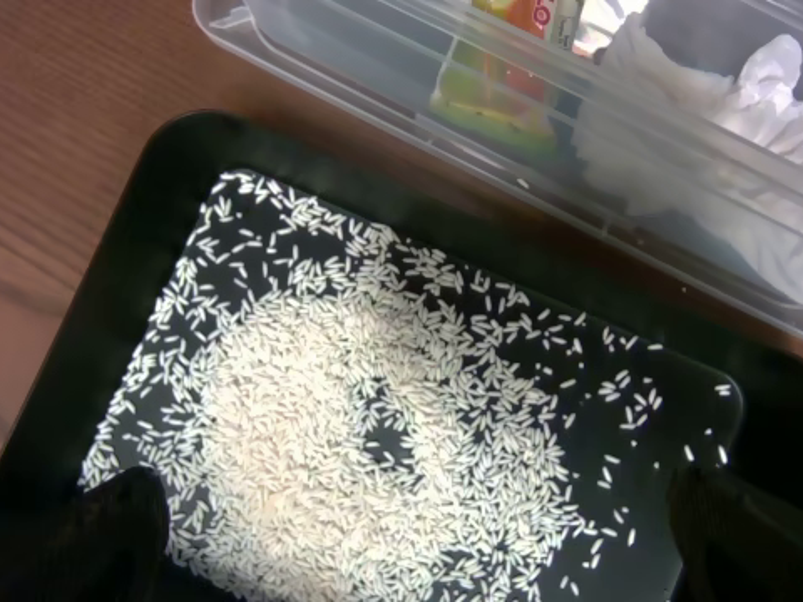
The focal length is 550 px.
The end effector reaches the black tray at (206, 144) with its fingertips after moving eight centimetres left, three centimetres up and fifteen centimetres forward.
